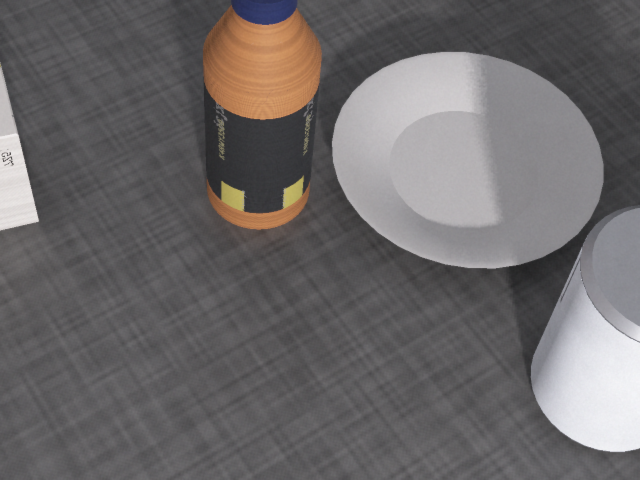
distance camera point 392,238
No need to be exact. Tell me briefly.
Point 392,238 has a depth from the camera of 614 mm.
Say which is more distant from the camera: the plate near 467,160 or point 613,345. Use a full sentence.
Out of the plate near 467,160 and point 613,345, the one further from the camera is the plate near 467,160.
Which is nearer to the camera, would you say: point 635,261 or point 505,140? Use a full sentence.
In this photo, of point 635,261 and point 505,140, the one closer to the camera is point 635,261.
Give the depth of point 167,341 relative to the camera. No need to be exact. Use a full sentence.
Seen from the camera, point 167,341 lies at a depth of 593 mm.
Give me the range from the camera to point 167,102. No need to be exact. Use a full sentence.
From where the picture was taken, point 167,102 is about 679 mm away.
Estimate depth: point 442,215. No need to be exact. Tell me briefly.
In camera coordinates, point 442,215 has a depth of 642 mm.
Give an estimate of the distance between the plate near 467,160 and point 392,238. No need to be exact. Use a full sentence.
The Euclidean distance from the plate near 467,160 to point 392,238 measures 80 mm.
Determine the distance from point 635,261 to point 167,341. No need to be exact. Tell me briefly.
Straight-line distance, point 635,261 to point 167,341: 233 mm.
